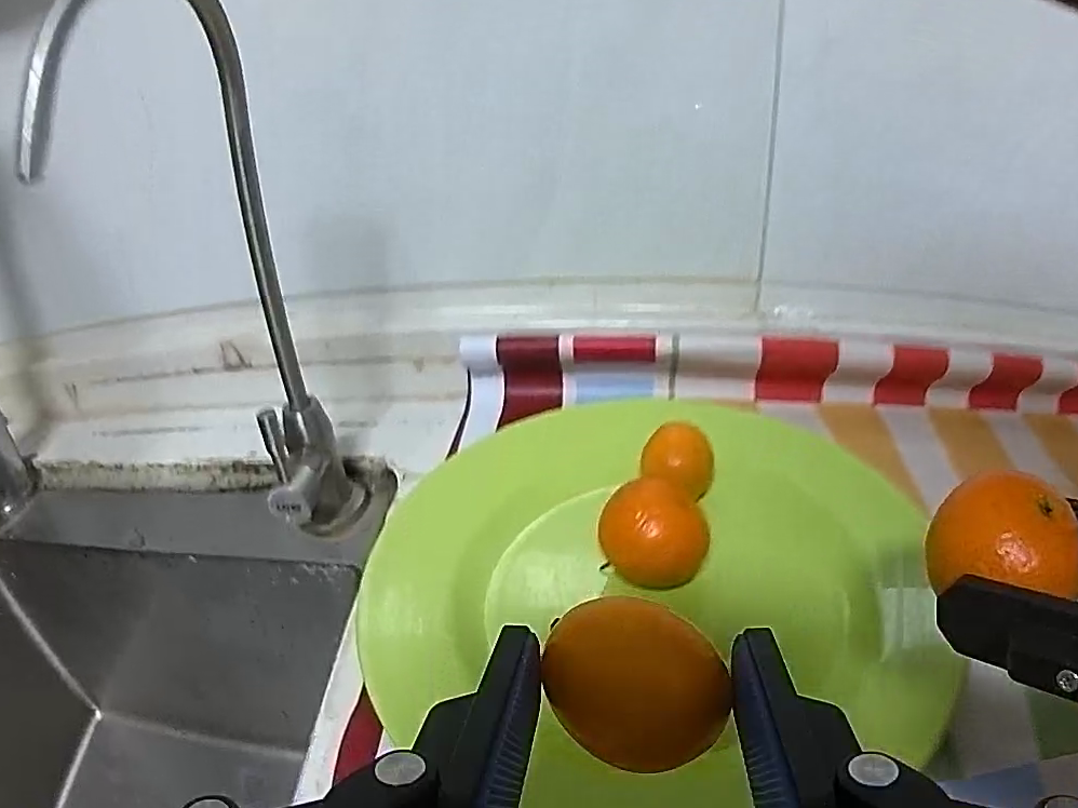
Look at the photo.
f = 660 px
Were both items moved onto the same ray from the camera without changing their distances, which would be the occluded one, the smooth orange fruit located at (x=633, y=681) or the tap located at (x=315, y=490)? the tap
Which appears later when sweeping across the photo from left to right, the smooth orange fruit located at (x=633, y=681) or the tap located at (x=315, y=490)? the smooth orange fruit
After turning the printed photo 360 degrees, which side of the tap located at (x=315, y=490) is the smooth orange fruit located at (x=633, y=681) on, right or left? right
